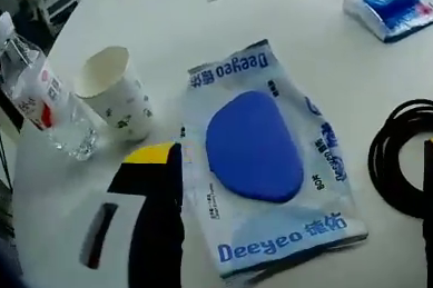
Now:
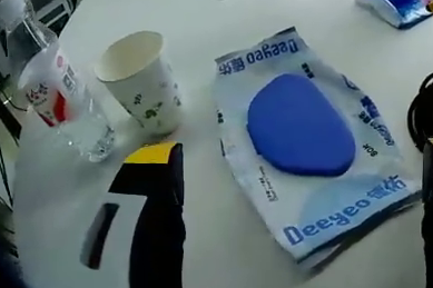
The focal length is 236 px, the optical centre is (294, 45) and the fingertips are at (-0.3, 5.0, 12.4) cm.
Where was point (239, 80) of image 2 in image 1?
[207, 94]
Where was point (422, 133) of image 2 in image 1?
[381, 172]
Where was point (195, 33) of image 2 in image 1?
[177, 39]
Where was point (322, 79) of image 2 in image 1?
[285, 99]
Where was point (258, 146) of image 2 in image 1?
[212, 163]
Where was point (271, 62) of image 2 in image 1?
[239, 77]
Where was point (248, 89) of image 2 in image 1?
[213, 104]
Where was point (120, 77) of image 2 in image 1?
[92, 93]
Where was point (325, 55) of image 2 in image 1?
[294, 71]
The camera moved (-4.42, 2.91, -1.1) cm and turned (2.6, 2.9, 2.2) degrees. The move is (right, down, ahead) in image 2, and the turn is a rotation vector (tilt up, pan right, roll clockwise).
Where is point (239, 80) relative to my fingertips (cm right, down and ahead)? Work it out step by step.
In image 1: (207, 94)
Lens distortion: too large to triangulate
Estimated depth ~ 23.4 cm
Right of the camera = (x - centre x) * depth / focal length = (239 - 294) * 23.4 / 236 = -5.5 cm
Down from the camera = (y - centre y) * depth / focal length = (80 - 45) * 23.4 / 236 = 3.5 cm
From the fingertips = (right, down, depth) - fingertips = (-5.5, 3.5, 23.4) - (-0.3, 5.0, 12.4) = (-5.2, -1.5, 11.0) cm
Would closing now pinch that exact spot? no
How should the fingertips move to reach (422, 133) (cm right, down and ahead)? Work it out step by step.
In image 1: (381, 172)
Lens distortion: too large to triangulate
Estimated depth ~ 17.0 cm
Right of the camera ~ 10.9 cm
Down from the camera ~ 7.5 cm
From the fingertips = (right, down, depth) - fingertips = (10.9, 7.5, 17.0) - (-0.3, 5.0, 12.4) = (11.2, 2.5, 4.6) cm
Would closing now pinch that exact spot? no
